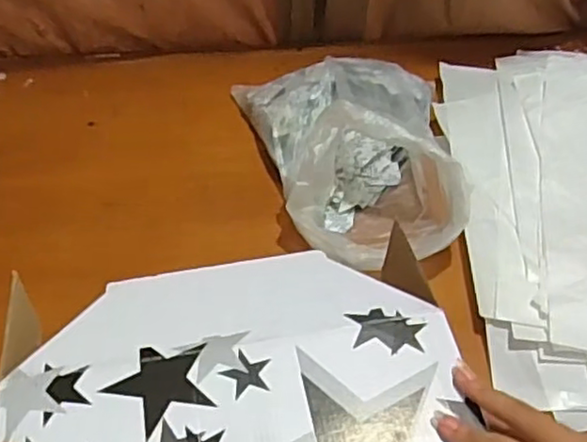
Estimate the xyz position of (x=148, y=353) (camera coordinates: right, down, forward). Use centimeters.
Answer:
(-9.0, 8.2, 41.0)

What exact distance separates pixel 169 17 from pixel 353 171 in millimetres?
292

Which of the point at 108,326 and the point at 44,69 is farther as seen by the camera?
the point at 44,69

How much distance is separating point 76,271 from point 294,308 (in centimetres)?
27.7

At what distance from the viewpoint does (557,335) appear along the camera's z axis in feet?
1.814

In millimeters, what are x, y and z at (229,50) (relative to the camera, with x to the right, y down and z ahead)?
(-80, -212, 826)

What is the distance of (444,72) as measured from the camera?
762 mm

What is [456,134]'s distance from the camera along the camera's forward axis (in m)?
0.708

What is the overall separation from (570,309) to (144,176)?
1.413 ft

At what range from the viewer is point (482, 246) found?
61.8cm

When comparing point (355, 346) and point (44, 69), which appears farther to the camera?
point (44, 69)

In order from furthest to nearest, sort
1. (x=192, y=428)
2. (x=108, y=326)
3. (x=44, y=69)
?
(x=44, y=69) → (x=108, y=326) → (x=192, y=428)

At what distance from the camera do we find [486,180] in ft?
2.196

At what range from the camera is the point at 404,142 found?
0.592 meters

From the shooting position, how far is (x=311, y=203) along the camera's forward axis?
636mm

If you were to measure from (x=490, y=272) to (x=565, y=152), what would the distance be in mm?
183

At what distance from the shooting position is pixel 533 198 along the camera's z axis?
0.655 m

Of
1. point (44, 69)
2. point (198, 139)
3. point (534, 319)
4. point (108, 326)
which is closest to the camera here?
point (108, 326)

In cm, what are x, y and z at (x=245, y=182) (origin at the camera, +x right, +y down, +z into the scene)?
(-5.1, -4.0, 69.1)

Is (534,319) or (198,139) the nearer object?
(534,319)

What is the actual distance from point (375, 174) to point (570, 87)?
25.3 cm

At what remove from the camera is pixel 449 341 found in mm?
416

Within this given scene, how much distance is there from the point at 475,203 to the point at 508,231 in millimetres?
43
